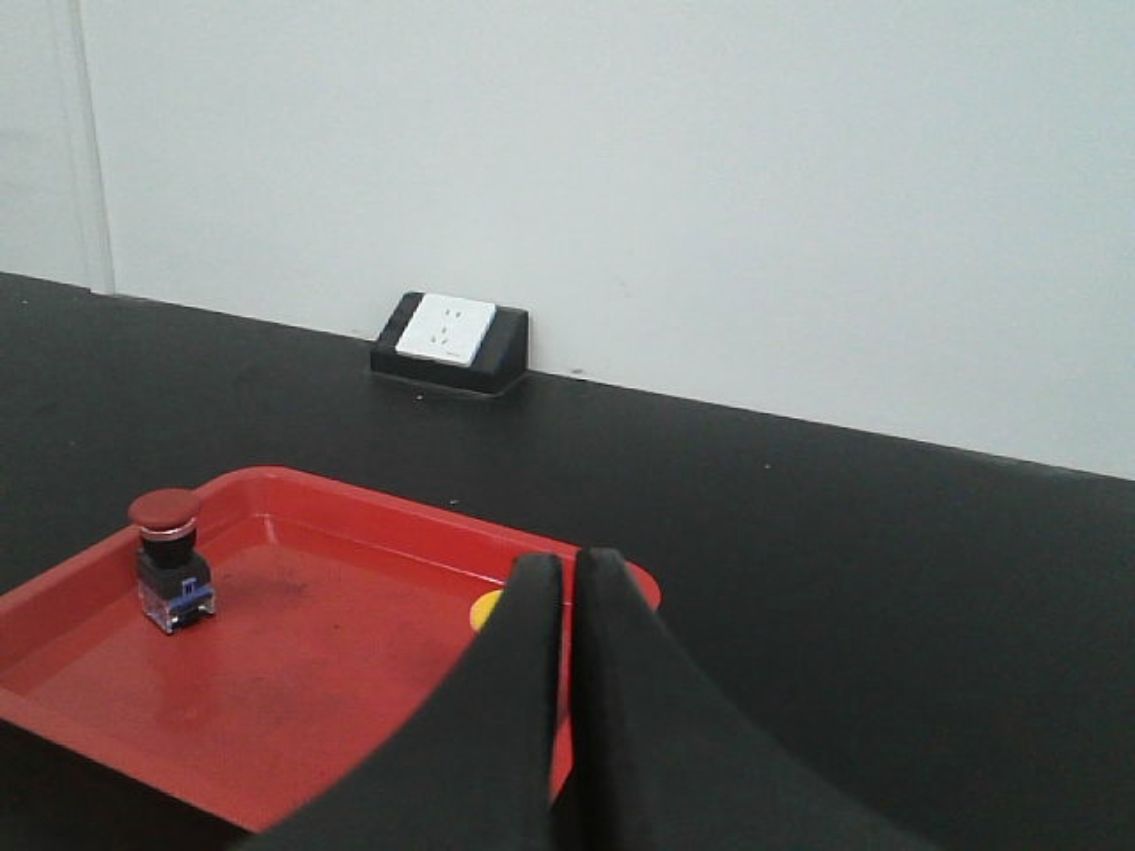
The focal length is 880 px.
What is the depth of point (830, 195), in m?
0.812
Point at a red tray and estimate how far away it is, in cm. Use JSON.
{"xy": [348, 585], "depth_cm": 57.0}
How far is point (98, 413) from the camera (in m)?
0.798
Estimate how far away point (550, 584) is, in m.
0.105
